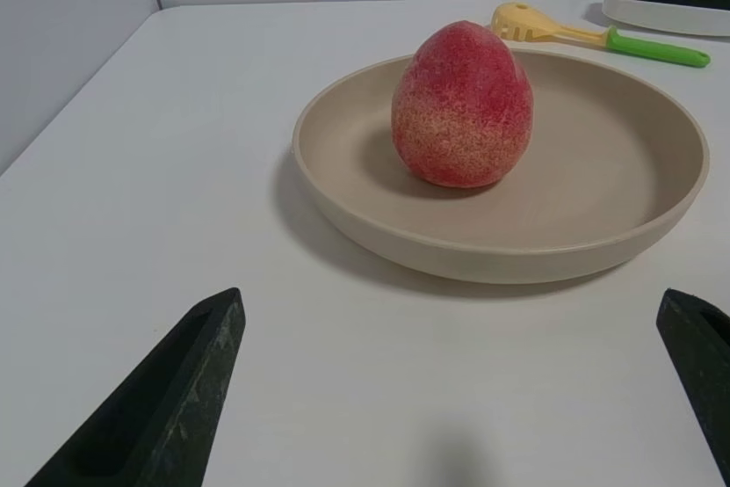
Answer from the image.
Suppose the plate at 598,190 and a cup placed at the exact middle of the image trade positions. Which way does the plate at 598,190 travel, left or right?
left
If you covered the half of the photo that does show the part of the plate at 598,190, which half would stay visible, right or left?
left
